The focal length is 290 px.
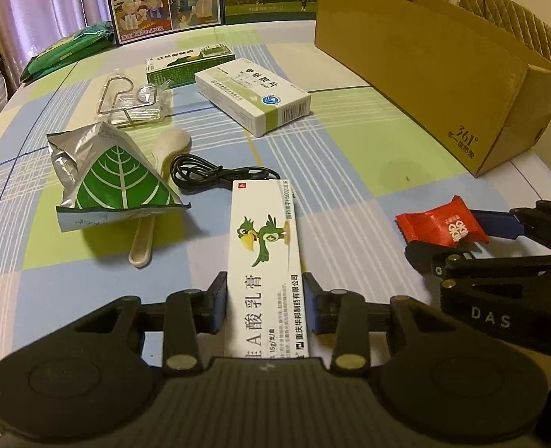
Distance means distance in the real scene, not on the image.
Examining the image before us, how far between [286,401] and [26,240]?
0.840 feet

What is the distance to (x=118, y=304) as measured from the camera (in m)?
0.087

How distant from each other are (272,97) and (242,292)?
20.2 cm

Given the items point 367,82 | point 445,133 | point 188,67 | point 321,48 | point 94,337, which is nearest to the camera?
point 94,337

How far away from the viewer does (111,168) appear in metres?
0.162

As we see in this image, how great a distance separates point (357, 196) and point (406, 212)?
4.2cm

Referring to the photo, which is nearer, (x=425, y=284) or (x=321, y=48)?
(x=425, y=284)

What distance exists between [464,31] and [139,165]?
29.4cm

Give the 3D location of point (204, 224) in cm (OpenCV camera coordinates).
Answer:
(-5.0, 0.0, 20.1)

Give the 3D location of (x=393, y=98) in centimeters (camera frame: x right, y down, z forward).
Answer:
(14.6, -15.1, 30.9)

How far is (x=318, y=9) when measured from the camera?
1.166 feet

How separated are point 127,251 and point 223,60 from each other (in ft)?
0.861

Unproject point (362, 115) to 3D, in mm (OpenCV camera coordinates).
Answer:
(97, -119, 293)

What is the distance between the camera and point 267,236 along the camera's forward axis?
0.158 m

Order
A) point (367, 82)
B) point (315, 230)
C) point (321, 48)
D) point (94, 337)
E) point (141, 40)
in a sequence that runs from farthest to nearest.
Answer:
point (141, 40) → point (321, 48) → point (367, 82) → point (315, 230) → point (94, 337)

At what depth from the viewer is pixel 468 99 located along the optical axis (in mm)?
209

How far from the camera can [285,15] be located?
494mm

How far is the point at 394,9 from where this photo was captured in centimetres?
23.3

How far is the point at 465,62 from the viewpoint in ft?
0.630

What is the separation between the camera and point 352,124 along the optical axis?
28.1 cm

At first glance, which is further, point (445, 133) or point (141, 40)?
point (141, 40)

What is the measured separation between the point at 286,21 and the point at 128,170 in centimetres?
52.0

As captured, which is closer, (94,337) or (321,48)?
(94,337)
